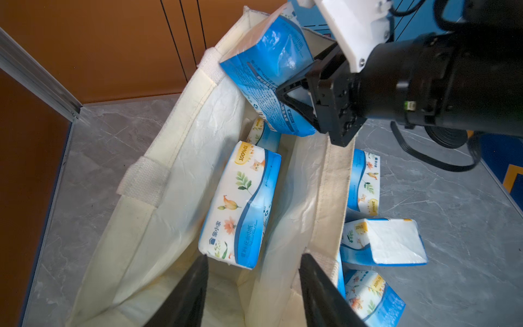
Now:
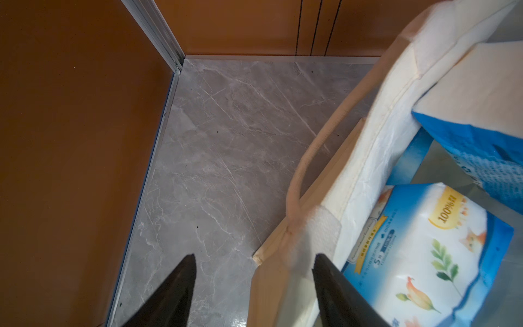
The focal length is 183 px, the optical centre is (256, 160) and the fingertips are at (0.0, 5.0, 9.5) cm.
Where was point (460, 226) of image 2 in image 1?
[250, 160]
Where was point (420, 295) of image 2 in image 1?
[231, 203]
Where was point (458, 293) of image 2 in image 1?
[250, 194]
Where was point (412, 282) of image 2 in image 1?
[226, 197]
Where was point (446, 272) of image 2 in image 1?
[244, 186]
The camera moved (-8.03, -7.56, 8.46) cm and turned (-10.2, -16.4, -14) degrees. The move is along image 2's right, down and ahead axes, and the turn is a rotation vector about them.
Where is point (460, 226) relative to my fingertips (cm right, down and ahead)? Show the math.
Same point in image 1: (250, 160)
Lens distortion: small
Corrected for the turn = (250, 160) rotated by (10.2, 16.4, 14) degrees = (308, 132)
Shift in x = 308 - 460 = -152 px
Pixels from centre = 308 - 256 = 52 px
Depth = (focal length · move right - pixels from centre · move ahead) / shift = (183 · (-8.03) - 52 · 8.46) / (-152) = (-1469.49 - 439.92) / (-152) = -1909.41 / (-152) = 12.6 cm
Right of the camera ≈ 14.0 cm
Down from the camera ≈ 4.3 cm
Offset = (right, down, depth) - fingertips = (14.0, 4.3, 12.6) - (0.0, 5.0, 9.5) = (14.0, -0.7, 3.1) cm
Between the fingers? no
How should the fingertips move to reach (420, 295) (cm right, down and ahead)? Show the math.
Same point in image 1: (231, 203)
Lens distortion: small
Corrected for the turn = (231, 203) rotated by (10.2, 16.4, 14) degrees = (278, 169)
Shift in x = 278 - 420 = -142 px
Pixels from centre = 278 - 256 = 22 px
Depth = (focal length · move right - pixels from centre · move ahead) / shift = (183 · (-8.03) - 22 · 8.46) / (-142) = (-1469.49 - 186.12) / (-142) = -1655.61 / (-142) = 11.7 cm
Right of the camera ≈ 10.5 cm
Down from the camera ≈ 8.1 cm
Offset = (right, down, depth) - fingertips = (10.5, 8.1, 11.7) - (0.0, 5.0, 9.5) = (10.5, 3.1, 2.2) cm
Between the fingers? no
